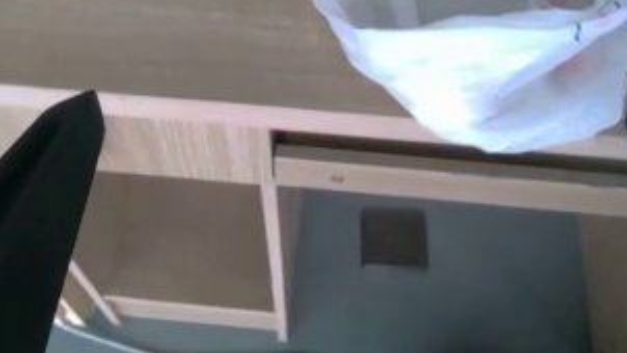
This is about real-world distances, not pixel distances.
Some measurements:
the spot at pixel column 9, row 96 → the spot at pixel column 619, row 179 length: 48.6 centimetres.
the spot at pixel column 505, row 129 observed depth: 44.3 centimetres.
distance camera to the spot at pixel column 542, row 239: 122.0 centimetres.
estimated depth of the spot at pixel column 293, row 117: 48.2 centimetres.
depth to the spot at pixel column 121, row 256: 104.5 centimetres.
distance camera to the spot at pixel column 42, row 75: 48.5 centimetres.
